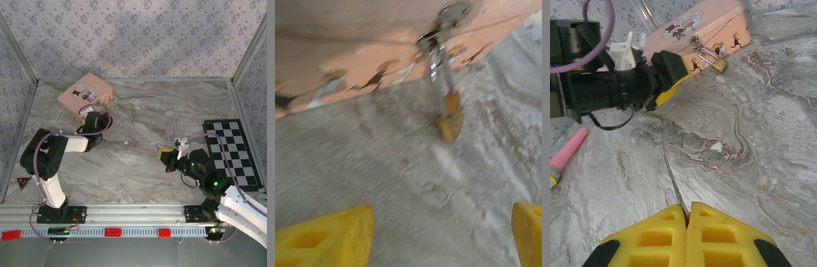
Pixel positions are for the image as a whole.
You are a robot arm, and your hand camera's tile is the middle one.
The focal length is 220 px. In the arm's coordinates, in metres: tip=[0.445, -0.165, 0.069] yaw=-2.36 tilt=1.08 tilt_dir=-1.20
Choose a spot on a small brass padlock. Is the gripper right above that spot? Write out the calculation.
Small brass padlock: pixel (449, 113)
Where the gripper would land: (390, 222)
Offset right in the picture ≈ 0.024 m
Offset up in the picture ≈ 0.072 m
Picture right, in the arm's axes = (cos(yaw), sin(yaw)) = (cos(-2.36), sin(-2.36)) = (-0.710, -0.704)
Picture up, in the arm's axes = (-sin(yaw), cos(yaw)) = (0.704, -0.710)
Move = offset right * picture right + offset up * picture up = 0.024 * (-0.710, -0.704) + 0.072 * (0.704, -0.710) = (0.034, -0.068) m
Target = tip + move = (0.445, -0.165) + (0.034, -0.068) = (0.479, -0.233) m
Length of the move = sqrt(0.034^2 + (-0.068)^2) = 0.076 m
Lined up (within 0.02 m)? 0.076 >= 0.02, so no
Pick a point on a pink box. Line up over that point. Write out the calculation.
Pink box: pixel (342, 44)
Where the gripper would land: (390, 222)
Offset right in the picture ≈ -0.055 m
Offset up in the picture ≈ 0.060 m
Picture right, in the arm's axes = (cos(yaw), sin(yaw)) = (cos(-2.36), sin(-2.36)) = (-0.710, -0.704)
Picture up, in the arm's axes = (-sin(yaw), cos(yaw)) = (0.704, -0.710)
Move = offset right * picture right + offset up * picture up = -0.055 * (-0.710, -0.704) + 0.060 * (0.704, -0.710) = (0.081, -0.004) m
Target = tip + move = (0.445, -0.165) + (0.081, -0.004) = (0.526, -0.169) m
Length of the move = sqrt(0.081^2 + (-0.004)^2) = 0.081 m
Lined up before moving (within 0.02 m)? 0.081 >= 0.02, so no
